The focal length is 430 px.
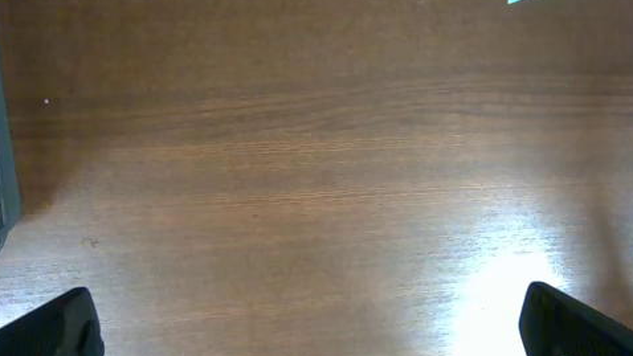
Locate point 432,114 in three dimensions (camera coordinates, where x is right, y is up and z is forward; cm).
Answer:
(10.5, 5.8, 38.9)

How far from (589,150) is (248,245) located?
338mm

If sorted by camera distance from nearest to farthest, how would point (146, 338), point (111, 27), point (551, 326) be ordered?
point (551, 326), point (111, 27), point (146, 338)

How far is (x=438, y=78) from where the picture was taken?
1.253ft

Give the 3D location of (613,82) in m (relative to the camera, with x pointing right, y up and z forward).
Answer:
(0.280, 0.090, 0.399)

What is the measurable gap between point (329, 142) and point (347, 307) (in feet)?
0.54

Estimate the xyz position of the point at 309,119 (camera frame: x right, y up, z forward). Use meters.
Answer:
(-0.006, 0.052, 0.379)

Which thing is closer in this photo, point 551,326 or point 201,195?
point 551,326

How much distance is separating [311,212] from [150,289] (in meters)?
0.17

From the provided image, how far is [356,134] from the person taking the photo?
38.6 cm

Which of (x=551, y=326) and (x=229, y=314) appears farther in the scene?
(x=229, y=314)

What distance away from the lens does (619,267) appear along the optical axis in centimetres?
44.3

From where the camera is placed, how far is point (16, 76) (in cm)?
34.8

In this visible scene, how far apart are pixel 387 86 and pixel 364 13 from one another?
0.07 metres

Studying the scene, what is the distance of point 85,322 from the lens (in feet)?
0.30

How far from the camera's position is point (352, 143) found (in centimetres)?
38.8

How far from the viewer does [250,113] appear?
1.225 ft

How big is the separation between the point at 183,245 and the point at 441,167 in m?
0.25

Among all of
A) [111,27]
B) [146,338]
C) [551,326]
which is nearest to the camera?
[551,326]

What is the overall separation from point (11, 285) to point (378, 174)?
0.35 metres

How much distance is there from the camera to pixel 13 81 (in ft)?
1.15

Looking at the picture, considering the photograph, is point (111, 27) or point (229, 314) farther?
point (229, 314)

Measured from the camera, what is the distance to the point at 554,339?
85 millimetres
